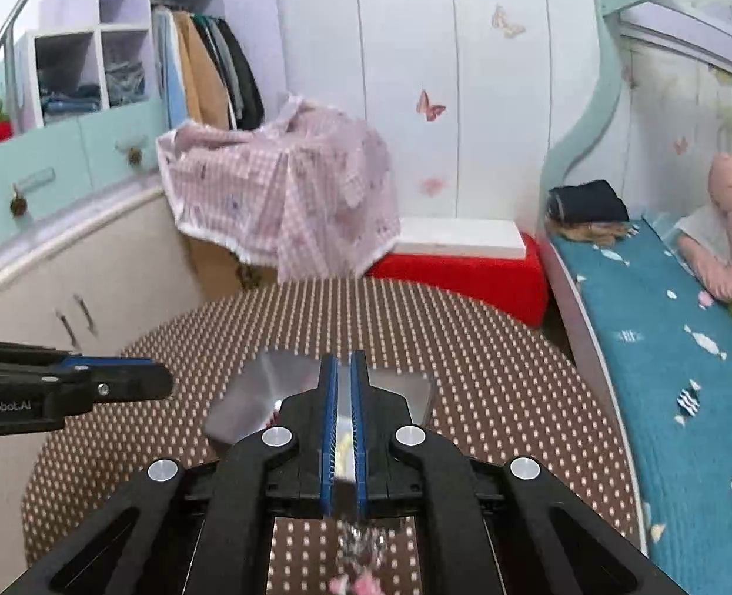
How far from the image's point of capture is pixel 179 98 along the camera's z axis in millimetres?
985

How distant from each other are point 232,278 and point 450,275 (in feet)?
2.589

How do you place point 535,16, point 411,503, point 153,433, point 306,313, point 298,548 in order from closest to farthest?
point 411,503, point 298,548, point 153,433, point 306,313, point 535,16

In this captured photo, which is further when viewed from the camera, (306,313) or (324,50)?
(324,50)

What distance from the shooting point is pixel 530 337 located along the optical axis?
38.2 cm

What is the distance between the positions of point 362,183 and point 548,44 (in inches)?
39.72

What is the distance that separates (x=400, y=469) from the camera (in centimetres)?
7.5

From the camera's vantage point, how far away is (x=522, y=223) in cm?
154.4

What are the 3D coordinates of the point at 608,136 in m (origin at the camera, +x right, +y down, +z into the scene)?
(1.064, -0.671, 1.203)

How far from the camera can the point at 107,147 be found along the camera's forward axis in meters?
0.812

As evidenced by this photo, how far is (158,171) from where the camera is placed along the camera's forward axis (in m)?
1.026

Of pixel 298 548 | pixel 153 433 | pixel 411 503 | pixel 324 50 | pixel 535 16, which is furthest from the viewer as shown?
pixel 324 50

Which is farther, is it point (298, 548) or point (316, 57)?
point (316, 57)

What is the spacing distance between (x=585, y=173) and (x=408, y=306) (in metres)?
1.371

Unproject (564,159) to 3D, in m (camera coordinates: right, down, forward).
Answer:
(0.859, -0.573, 1.311)

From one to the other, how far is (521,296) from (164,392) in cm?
137.9

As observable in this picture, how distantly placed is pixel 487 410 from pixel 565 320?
0.955m

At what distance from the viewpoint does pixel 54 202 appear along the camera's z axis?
67.4 cm

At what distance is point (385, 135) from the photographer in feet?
4.838

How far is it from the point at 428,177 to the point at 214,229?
0.963 m

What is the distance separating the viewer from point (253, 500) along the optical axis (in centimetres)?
6.0

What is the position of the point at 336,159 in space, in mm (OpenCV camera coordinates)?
(-90, -437, 1090)
